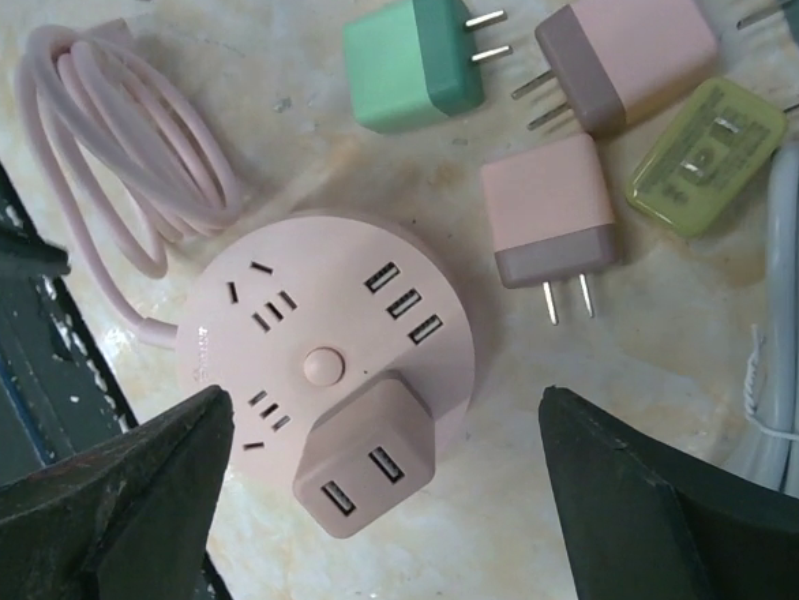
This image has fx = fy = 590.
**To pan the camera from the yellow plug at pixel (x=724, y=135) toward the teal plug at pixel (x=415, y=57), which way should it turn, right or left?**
left

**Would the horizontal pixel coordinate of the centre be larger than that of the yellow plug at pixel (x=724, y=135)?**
no

